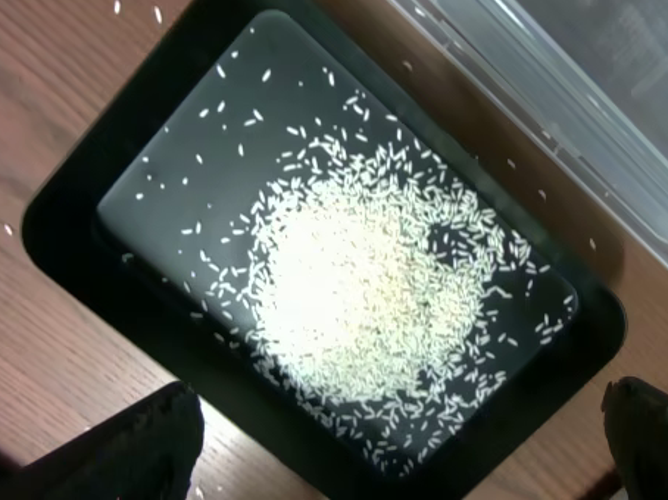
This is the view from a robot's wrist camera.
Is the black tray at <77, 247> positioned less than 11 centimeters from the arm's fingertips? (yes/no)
no
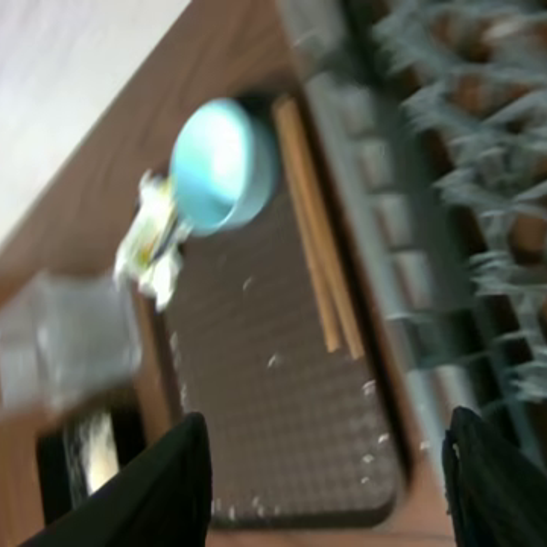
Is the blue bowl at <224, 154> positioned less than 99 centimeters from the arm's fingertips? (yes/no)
yes
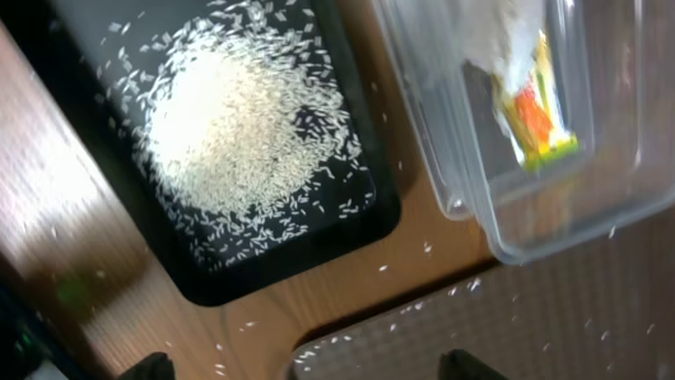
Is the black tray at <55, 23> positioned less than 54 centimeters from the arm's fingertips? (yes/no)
yes
